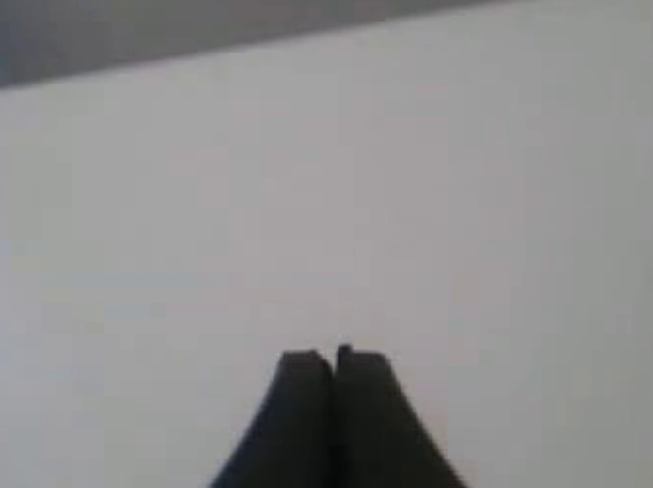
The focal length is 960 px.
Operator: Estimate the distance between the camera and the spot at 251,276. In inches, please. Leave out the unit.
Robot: 18.9
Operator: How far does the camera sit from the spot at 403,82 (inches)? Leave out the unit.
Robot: 25.6
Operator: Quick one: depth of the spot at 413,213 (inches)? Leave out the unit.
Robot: 19.9
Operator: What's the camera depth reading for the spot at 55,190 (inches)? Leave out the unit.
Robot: 23.6
